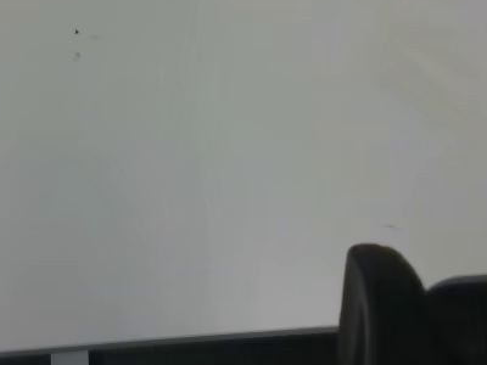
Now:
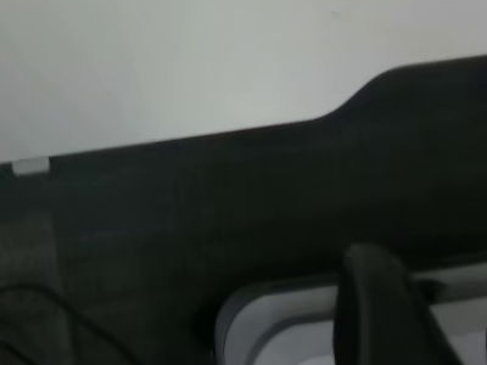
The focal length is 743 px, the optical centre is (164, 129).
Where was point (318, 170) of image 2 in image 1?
out of view
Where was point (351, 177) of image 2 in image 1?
out of view
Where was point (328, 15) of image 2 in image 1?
[384, 224]
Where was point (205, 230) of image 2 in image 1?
out of view
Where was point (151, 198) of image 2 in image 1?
out of view
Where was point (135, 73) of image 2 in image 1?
[197, 266]
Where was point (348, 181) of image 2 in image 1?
out of view
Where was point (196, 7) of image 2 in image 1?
[257, 209]
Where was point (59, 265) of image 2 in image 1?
out of view
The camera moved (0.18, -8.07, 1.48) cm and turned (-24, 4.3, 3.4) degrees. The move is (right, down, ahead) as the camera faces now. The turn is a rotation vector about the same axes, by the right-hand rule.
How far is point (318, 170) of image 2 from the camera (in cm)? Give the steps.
In image 1: out of view, so can't triangulate
Estimated depth ≈ 148.8 cm
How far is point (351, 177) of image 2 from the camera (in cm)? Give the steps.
In image 1: out of view, so can't triangulate
Estimated depth ≈ 149.2 cm
